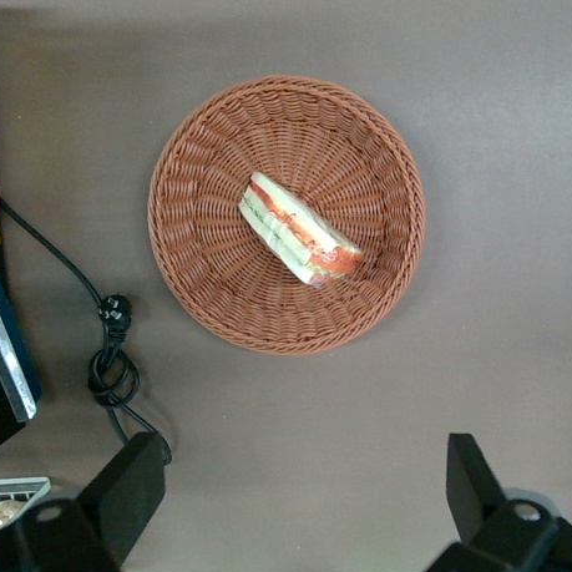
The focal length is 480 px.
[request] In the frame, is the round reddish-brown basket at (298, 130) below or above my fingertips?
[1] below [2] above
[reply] [2] above
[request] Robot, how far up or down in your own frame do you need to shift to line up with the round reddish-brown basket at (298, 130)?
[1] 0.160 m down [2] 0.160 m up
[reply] [2] 0.160 m up
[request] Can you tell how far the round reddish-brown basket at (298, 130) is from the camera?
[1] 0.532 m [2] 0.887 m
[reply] [1] 0.532 m
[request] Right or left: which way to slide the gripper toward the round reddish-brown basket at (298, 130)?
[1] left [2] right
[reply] [1] left
